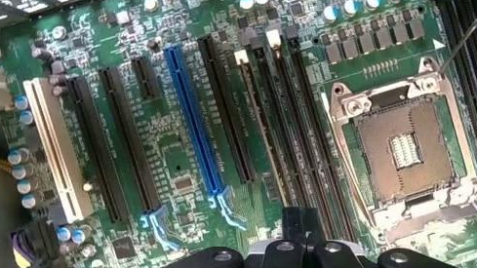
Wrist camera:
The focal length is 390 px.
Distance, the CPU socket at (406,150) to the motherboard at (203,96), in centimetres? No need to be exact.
About 13 centimeters.

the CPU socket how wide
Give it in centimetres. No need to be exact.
About 8 centimeters.

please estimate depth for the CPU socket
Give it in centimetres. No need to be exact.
About 23 centimeters.

